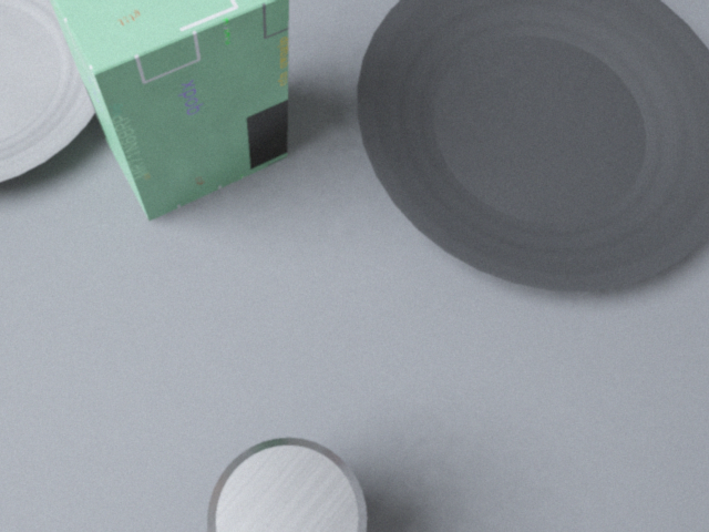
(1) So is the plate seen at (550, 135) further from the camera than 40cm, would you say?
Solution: yes
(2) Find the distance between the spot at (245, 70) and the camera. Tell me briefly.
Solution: The depth is 41.3cm.
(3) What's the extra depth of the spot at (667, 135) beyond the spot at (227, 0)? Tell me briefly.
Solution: By about 17.2cm.
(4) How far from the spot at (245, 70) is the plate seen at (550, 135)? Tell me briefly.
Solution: Somewhere around 22.8cm.
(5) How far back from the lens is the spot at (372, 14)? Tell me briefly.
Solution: 57.2cm or so.
